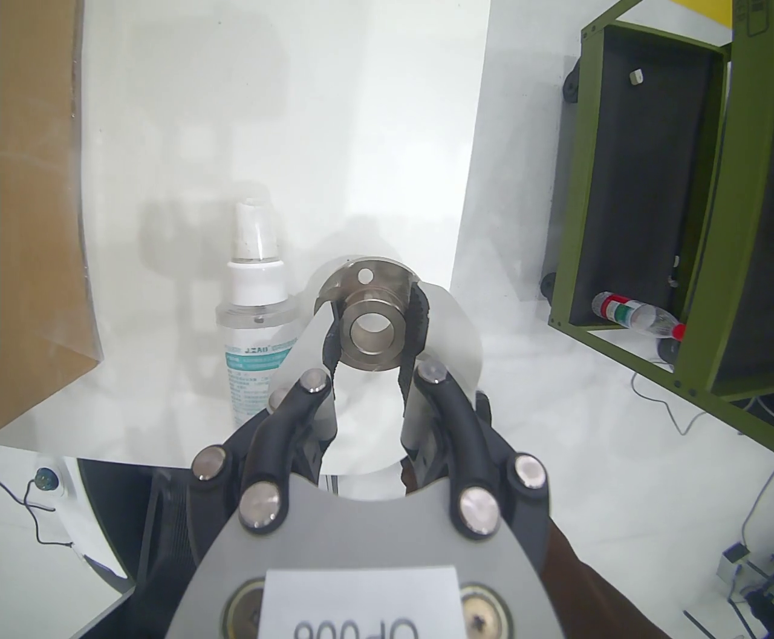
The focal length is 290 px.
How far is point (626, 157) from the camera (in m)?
0.608
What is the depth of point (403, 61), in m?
0.131
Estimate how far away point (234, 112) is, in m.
0.133
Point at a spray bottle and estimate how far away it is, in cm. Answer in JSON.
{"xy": [259, 322], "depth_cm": 13.5}
